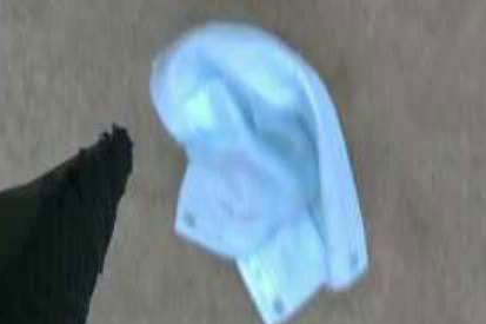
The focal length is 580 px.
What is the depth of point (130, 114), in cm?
29.6
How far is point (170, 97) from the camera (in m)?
0.27
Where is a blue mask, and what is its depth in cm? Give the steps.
Pixel: (261, 167)
Edge pixels: (180, 189), (347, 154)
Size in pixels = sqrt((347 - 180)**2 + (189 - 154)**2) = 171 px
Physical size ~ 8.6 cm
Distance = focal length * physical size / size in pixels = 580 * 8.6 / 171 = 29.2 cm
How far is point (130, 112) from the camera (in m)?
0.30
